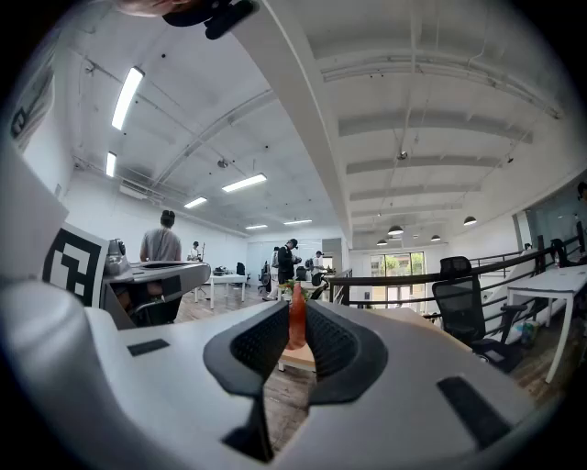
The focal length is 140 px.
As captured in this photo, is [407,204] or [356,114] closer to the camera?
[356,114]

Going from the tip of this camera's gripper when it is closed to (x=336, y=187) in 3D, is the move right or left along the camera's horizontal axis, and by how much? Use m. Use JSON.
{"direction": "right", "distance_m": 0.555}

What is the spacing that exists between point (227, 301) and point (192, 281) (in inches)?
182.33

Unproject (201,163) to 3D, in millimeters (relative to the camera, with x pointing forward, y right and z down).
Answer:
(3266, -2685, -1983)

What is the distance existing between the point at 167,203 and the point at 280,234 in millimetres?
4968

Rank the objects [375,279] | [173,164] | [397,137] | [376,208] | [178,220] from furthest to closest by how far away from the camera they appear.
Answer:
[376,208]
[178,220]
[173,164]
[397,137]
[375,279]

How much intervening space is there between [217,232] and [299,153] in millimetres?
5032

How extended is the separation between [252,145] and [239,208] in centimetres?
391.7

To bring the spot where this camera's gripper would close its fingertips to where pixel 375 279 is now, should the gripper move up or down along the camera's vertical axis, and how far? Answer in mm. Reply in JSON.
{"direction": "down", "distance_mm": 400}

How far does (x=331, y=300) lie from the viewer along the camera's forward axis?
134.6cm

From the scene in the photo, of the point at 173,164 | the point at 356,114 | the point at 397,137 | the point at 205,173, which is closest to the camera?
the point at 356,114

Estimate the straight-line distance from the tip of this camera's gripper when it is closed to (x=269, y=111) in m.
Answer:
3.046

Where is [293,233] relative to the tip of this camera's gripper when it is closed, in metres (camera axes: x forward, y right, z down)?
(6.499, -0.130, -0.054)

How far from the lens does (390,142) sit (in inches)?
100.73

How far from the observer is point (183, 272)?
134 mm

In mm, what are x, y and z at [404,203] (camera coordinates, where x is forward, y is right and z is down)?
(4873, 4491, -1261)

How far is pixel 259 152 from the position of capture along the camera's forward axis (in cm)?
311.0

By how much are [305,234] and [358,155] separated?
4.111 m

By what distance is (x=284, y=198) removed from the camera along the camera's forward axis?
543.4 cm

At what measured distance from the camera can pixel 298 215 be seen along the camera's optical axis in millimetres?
6853

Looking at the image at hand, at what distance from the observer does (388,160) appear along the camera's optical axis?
3.112 meters

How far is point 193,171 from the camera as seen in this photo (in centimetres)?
351.8

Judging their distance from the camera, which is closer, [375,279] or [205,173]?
[375,279]

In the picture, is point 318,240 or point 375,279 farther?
point 318,240

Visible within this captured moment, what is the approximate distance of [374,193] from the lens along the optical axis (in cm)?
464.3

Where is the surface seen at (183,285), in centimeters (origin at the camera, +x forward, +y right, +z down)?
(13.1, -13.0, 6.1)

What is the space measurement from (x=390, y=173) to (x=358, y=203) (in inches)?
71.83
